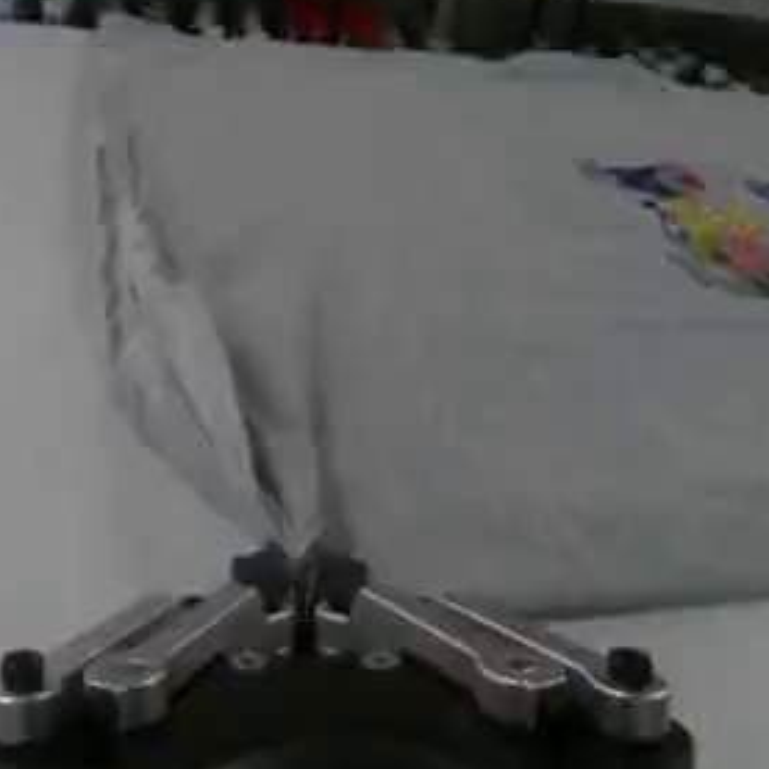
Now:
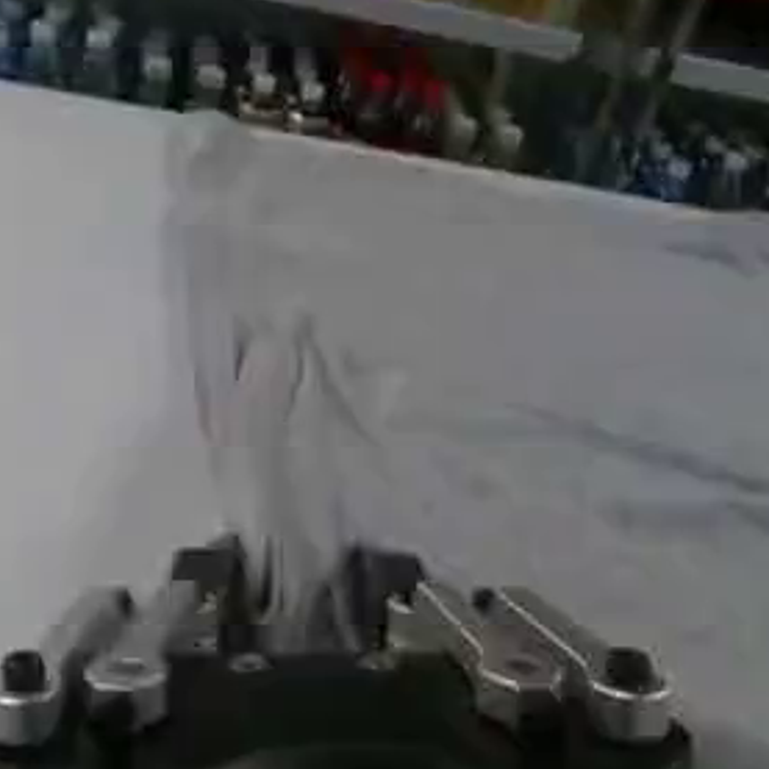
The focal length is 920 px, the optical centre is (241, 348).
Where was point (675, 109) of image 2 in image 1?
[608, 25]
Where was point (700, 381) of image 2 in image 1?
[494, 189]
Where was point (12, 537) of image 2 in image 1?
out of view
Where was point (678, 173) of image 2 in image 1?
hidden
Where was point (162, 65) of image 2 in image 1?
hidden
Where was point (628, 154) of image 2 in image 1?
hidden
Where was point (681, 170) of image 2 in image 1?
hidden
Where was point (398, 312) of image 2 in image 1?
[250, 156]
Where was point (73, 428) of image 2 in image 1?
out of view
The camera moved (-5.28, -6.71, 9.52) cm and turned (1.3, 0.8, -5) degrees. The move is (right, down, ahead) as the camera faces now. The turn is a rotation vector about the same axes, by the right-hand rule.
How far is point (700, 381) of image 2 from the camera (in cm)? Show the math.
In image 1: (494, 189)
Lens distortion: small
Without the rotation = (494, 189) rotated by (-1.3, -0.8, 5) degrees = (491, 233)
Disparity in x = 491 − 700 = -209 px
Pixels from centre = 491 − 241 = 250 px
Depth = (focal length × move right − pixels from centre × move ahead) / disparity = (920 × (-5.28) − 250 × 9.52) / (-209) = (-4857.6 − 2380) / (-209) = -7237.6 / (-209) = 34.6 cm
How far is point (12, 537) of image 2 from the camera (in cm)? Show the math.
In image 1: out of view, so can't triangulate
Depth by eye ≈ 22.5 cm
